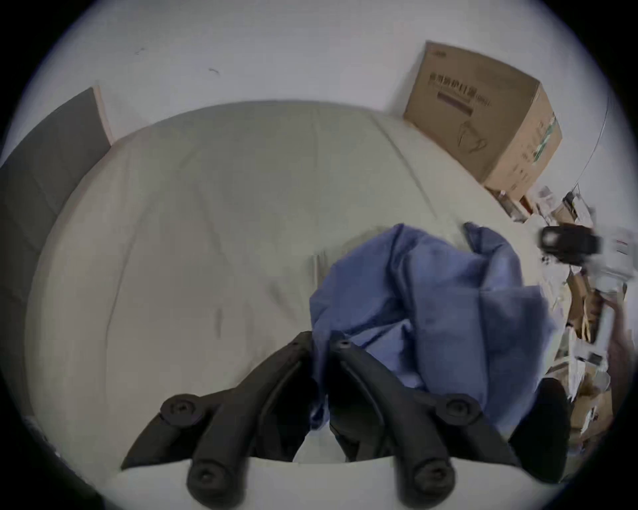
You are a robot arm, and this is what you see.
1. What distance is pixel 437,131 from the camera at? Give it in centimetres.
Around 60.7 cm
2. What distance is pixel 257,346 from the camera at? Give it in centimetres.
Around 15.1 cm
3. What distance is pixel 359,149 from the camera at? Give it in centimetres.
Around 38.4 cm
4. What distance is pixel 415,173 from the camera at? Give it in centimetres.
Around 37.0 cm
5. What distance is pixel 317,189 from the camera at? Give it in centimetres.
Around 27.4 cm
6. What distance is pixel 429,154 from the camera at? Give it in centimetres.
Around 48.1 cm
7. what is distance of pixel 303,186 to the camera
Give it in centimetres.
Around 27.3 cm
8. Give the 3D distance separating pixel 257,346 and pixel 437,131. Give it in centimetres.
Around 96.8 cm
